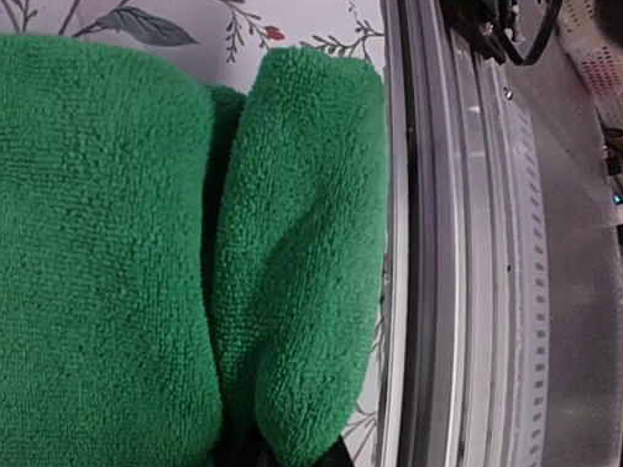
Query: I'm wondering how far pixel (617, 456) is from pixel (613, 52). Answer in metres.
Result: 0.582 metres.
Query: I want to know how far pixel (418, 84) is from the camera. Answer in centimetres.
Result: 20.8 centimetres.
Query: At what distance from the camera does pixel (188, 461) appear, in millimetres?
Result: 77 millimetres.
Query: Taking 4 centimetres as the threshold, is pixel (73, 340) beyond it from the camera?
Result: Yes.
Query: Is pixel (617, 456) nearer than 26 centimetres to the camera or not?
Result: No.
